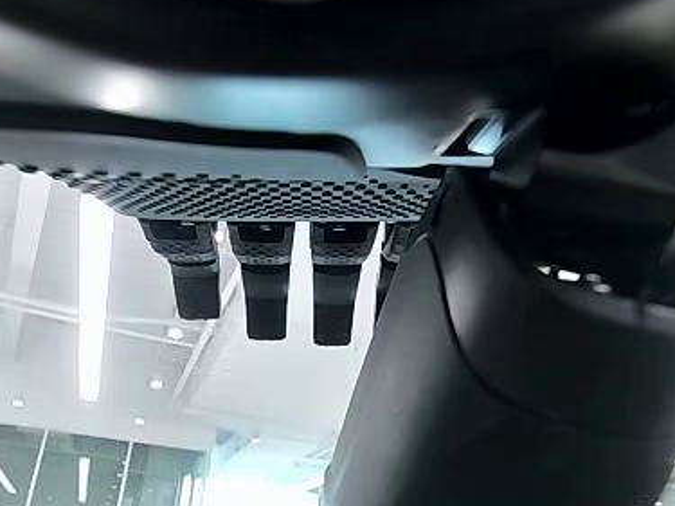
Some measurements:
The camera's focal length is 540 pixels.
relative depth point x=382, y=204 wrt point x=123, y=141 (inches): 1.0
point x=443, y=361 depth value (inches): 2.5
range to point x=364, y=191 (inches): 3.5
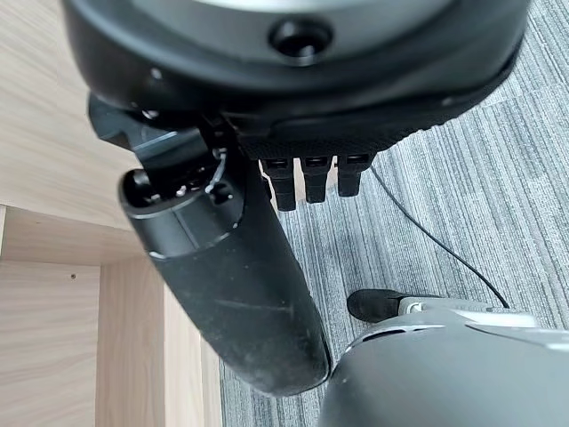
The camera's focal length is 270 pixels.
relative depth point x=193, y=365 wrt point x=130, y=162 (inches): 10.5
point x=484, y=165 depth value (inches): 21.9
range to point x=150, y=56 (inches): 1.7
